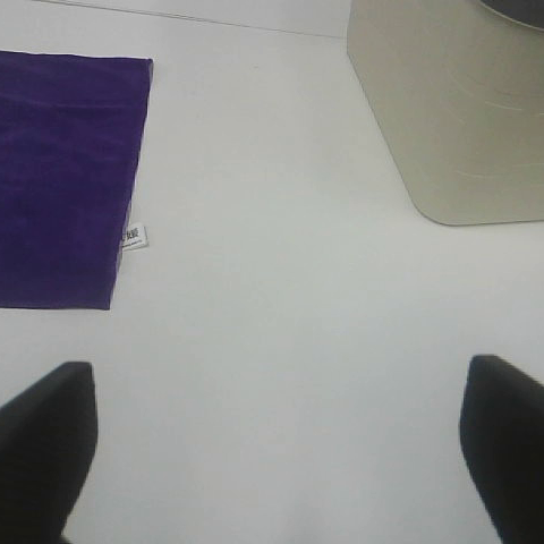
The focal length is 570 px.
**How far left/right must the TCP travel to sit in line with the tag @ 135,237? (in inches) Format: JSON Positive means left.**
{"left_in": 4.2}

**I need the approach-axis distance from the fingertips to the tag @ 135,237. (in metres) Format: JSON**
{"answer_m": 0.327}

